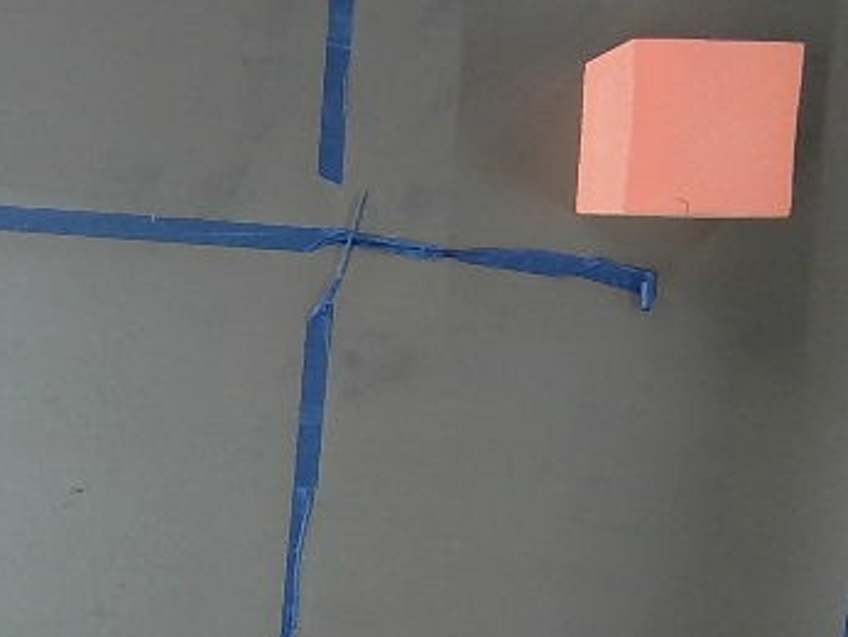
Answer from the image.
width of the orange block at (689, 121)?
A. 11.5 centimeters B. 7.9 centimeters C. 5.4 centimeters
B
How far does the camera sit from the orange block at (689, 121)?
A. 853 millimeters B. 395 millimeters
B
